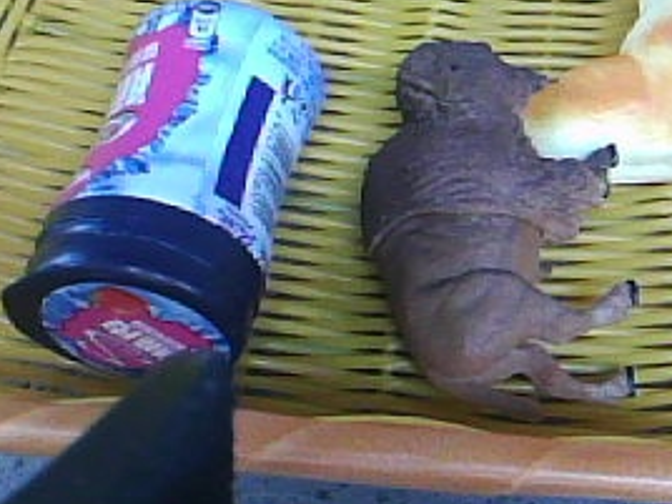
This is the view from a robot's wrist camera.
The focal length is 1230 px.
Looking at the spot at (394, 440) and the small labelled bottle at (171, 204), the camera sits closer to the spot at (394, 440).
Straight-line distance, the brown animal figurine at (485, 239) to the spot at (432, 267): 14 mm.
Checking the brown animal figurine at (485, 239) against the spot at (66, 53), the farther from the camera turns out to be the spot at (66, 53).
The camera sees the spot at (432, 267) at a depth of 277 mm.
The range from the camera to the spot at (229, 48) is 280 mm.
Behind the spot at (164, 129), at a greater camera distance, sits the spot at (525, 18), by 78 mm.
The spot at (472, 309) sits 271 mm from the camera.
